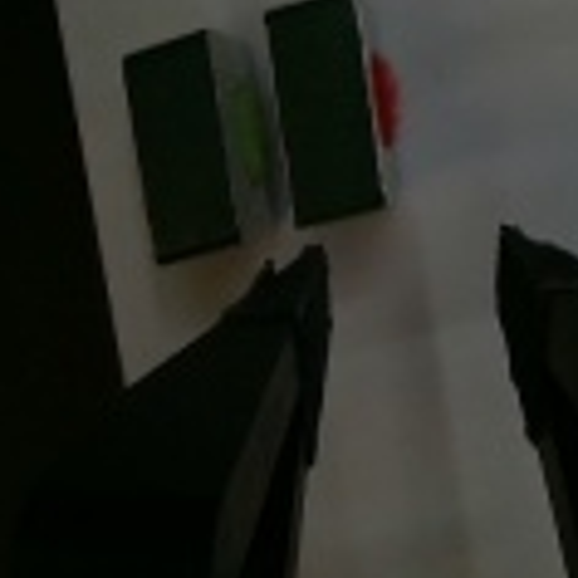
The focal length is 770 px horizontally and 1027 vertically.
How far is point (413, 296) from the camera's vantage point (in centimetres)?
20.6

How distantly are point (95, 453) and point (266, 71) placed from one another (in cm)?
13.6

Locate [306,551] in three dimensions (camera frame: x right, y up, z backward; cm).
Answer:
(0.5, -5.4, -22.0)

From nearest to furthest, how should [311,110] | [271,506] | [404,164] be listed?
[271,506] < [311,110] < [404,164]

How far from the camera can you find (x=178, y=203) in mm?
182

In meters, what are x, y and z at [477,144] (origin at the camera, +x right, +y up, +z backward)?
(0.050, 0.029, -0.198)

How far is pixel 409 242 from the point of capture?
20.5cm

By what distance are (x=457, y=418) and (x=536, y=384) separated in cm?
7.9

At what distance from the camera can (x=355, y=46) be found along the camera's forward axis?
171 millimetres

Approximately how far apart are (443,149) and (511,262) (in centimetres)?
7.1

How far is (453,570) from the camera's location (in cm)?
21.0

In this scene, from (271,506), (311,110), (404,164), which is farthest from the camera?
(404,164)

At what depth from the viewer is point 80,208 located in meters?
0.23

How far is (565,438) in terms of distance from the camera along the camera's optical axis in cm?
11.8

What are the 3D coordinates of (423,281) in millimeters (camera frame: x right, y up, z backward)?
(36, 2, -205)

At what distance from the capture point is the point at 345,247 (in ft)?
0.69

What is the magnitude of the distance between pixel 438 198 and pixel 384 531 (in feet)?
0.23

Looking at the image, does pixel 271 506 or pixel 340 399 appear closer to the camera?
pixel 271 506

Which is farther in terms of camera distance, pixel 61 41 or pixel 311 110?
pixel 61 41

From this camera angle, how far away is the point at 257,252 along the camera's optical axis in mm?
215

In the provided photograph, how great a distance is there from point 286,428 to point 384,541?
0.341 feet

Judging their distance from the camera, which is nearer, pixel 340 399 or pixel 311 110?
pixel 311 110

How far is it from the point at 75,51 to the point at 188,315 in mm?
65
